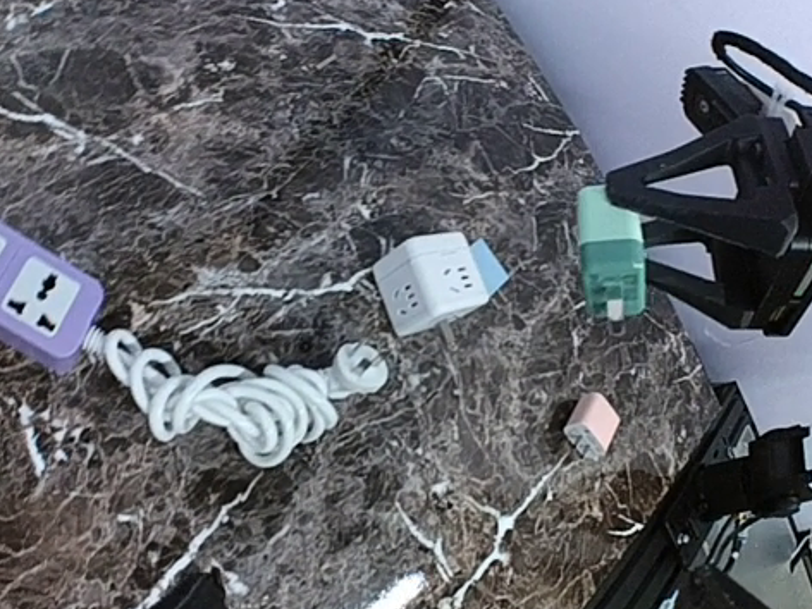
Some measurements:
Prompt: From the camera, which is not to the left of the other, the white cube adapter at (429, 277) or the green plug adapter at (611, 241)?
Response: The green plug adapter

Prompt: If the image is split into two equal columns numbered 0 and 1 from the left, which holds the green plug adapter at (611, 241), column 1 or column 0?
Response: Column 1

